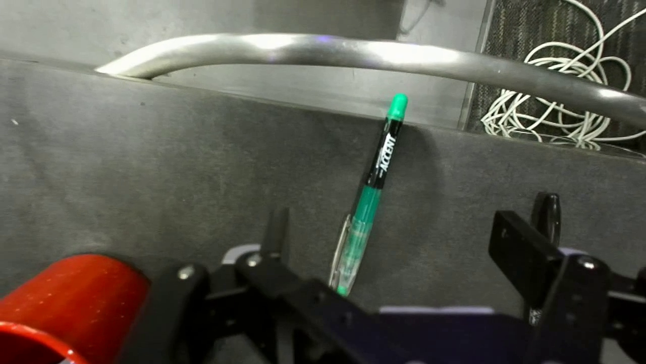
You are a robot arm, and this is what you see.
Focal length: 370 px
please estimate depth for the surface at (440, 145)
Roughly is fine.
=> approx. 9 inches
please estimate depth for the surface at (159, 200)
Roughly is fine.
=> approx. 9 inches
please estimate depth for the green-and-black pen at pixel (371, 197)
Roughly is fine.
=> approx. 9 inches
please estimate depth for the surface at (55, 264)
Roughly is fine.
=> approx. 9 inches
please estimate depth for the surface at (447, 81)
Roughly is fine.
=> approx. 42 inches
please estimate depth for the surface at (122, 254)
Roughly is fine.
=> approx. 9 inches
